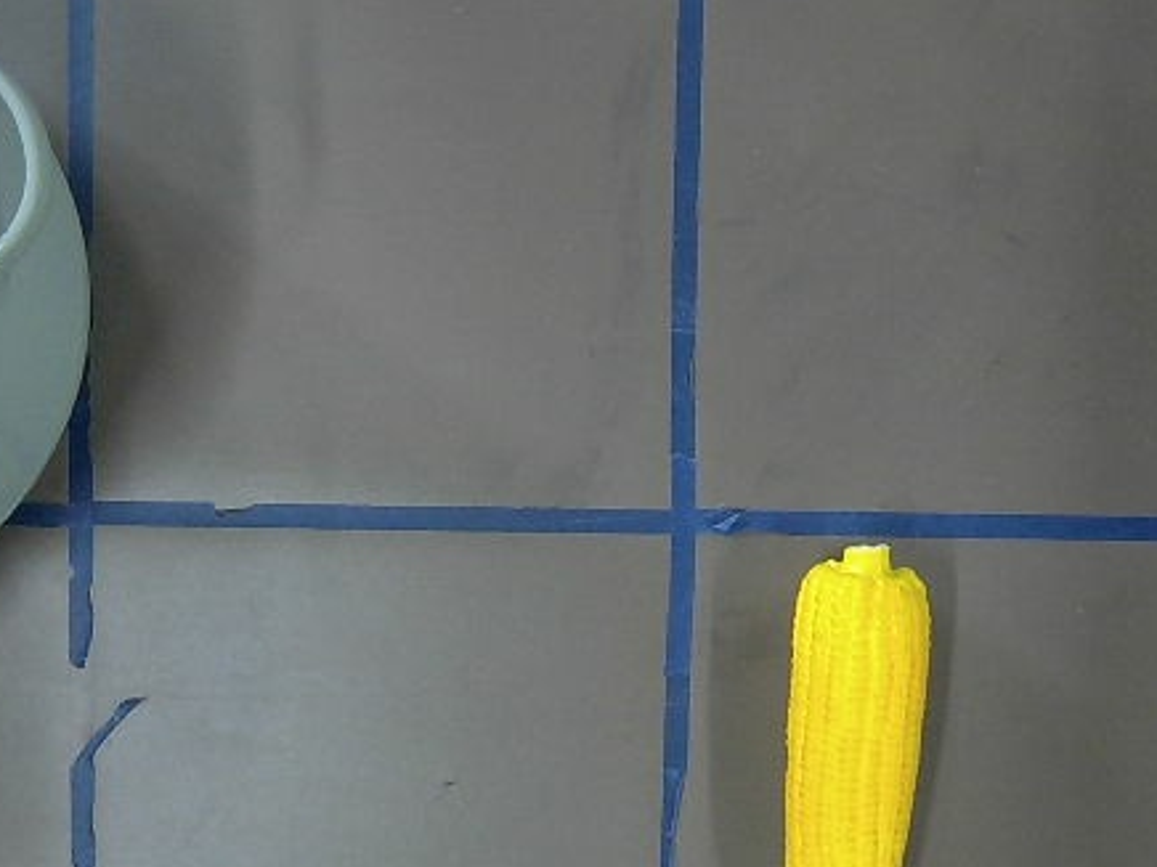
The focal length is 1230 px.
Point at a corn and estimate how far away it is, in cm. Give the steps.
Pixel: (858, 629)
Edge pixels: (787, 781), (914, 789)
Span in pixels = sqrt((914 - 787)^2 + (789 - 781)^2) = 127 px
Physical span ≈ 4.7 cm
Distance from the camera = focal length * physical span / span in pixels = 1230 * 4.7 / 127 = 45.5 cm
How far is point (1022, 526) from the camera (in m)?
0.493
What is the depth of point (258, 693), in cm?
50.4
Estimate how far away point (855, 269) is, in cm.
48.8
